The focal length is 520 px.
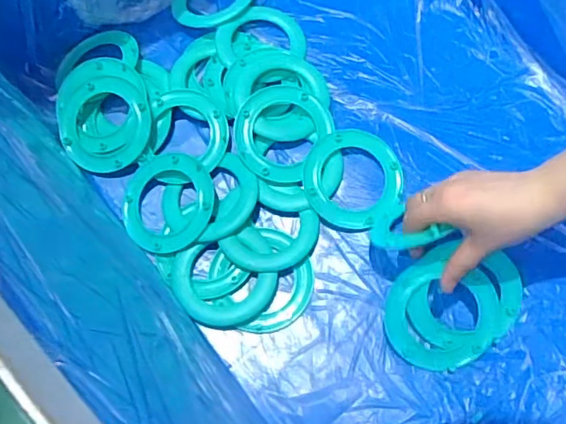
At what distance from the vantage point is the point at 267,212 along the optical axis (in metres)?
0.553

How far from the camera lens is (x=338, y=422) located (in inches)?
18.76

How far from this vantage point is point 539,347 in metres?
0.498

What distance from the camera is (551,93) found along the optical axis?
0.584m

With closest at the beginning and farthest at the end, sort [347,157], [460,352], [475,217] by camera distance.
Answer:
[475,217]
[460,352]
[347,157]

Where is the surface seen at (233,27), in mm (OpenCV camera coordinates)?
(-59, -221, 615)

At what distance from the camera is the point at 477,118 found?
0.580 meters

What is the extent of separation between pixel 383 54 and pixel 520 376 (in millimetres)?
380

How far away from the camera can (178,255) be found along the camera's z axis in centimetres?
52.8

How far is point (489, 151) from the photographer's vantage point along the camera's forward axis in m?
0.566

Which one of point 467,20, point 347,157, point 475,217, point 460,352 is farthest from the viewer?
point 467,20

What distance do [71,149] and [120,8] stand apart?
186 millimetres

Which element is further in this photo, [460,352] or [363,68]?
[363,68]

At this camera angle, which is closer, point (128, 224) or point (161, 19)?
point (128, 224)

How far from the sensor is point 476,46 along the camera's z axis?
61.0 centimetres

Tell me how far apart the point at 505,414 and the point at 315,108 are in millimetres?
357

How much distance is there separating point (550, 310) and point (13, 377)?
1.733 ft

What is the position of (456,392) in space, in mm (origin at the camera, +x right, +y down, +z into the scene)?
(163, 170, 483)

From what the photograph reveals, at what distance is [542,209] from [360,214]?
184mm

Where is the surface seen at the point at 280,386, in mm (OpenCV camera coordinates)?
(-2, 167, 493)

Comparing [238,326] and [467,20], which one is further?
[467,20]

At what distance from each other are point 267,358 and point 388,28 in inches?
16.25

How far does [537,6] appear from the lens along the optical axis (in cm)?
56.4
